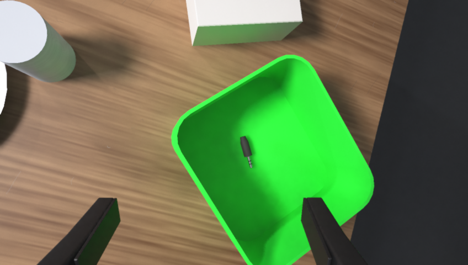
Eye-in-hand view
Operator: Taking depth into account, what's the distance between the plug at (x=246, y=149) and the bin at (x=281, y=158)? In cm, please.
Robot: 4.7
Operator: How far away does the cylinder at (x=33, y=44) sit from the point where this was shot? In cm, please.
Robot: 22.2
Operator: What's the depth to the bin at (x=281, y=158)? In cm, please.
Robot: 34.1
Operator: What depth does the camera see the point at (x=268, y=127) at? In cm, please.
Robot: 33.9
Operator: How far is the point at (x=432, y=201) from me, looking through this camera? In cm, please.
Robot: 141.2
Operator: How far apart are the point at (x=268, y=127) and the cylinder at (x=33, y=44) in real space, point to point? In cm, please.
Robot: 23.5
Operator: I need the actual distance from the point at (x=374, y=235) to the point at (x=432, y=201), not the on-screen one. In cm, please.
Robot: 35.4
Operator: For the point at (x=36, y=169) and the point at (x=427, y=259), whose distance to the camera is larger?
Robot: point at (x=427, y=259)
